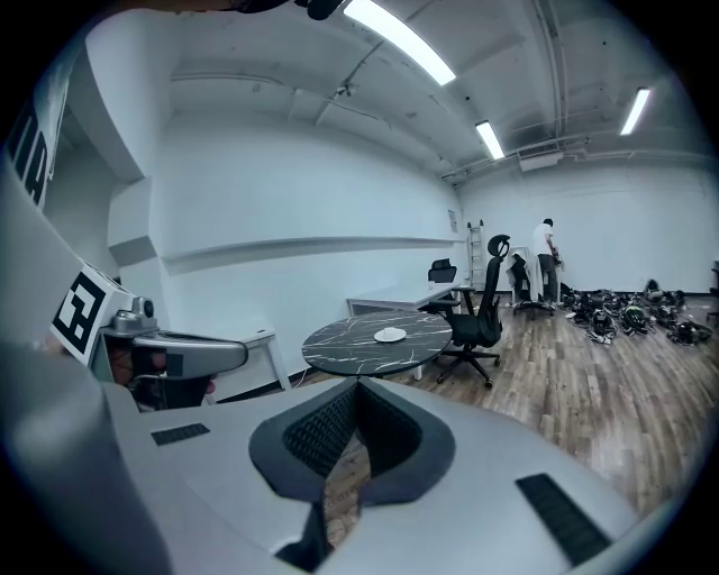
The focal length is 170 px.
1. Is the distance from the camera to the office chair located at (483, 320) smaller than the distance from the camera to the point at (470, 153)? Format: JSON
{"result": true}
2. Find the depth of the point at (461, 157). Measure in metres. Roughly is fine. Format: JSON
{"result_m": 2.9}
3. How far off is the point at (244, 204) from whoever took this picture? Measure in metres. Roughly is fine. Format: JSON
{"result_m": 1.3}
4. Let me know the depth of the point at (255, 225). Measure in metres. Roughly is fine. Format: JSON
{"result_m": 1.4}
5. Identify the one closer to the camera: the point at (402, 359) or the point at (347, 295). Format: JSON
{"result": "point at (402, 359)"}
